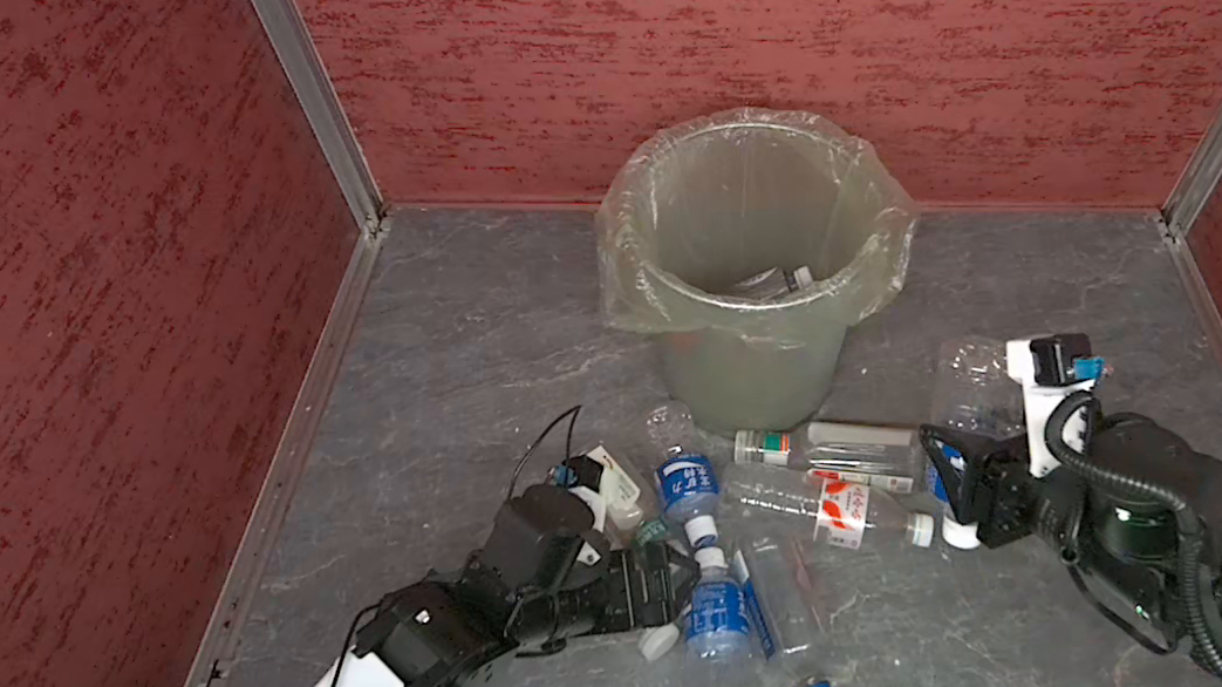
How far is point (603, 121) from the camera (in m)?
1.153
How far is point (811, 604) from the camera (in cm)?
85.9
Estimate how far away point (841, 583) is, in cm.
90.0
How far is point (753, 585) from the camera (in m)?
0.850
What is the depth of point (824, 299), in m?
0.781
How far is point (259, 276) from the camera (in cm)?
100.5
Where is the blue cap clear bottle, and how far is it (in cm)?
(783, 580), 86.7 cm
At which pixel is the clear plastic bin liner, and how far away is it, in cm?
(721, 229), 102.3 cm
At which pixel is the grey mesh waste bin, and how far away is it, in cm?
(752, 244), 100.8 cm
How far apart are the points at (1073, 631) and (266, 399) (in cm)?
95.2
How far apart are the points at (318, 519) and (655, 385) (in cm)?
40.3
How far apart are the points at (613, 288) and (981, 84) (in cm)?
56.9
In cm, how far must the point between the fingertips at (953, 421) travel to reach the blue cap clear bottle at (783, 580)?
30.6
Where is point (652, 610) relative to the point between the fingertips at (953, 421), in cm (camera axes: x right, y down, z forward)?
-24.0, 16.1, 3.4
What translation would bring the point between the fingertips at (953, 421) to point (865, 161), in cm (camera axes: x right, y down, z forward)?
-3.6, -23.7, 21.8
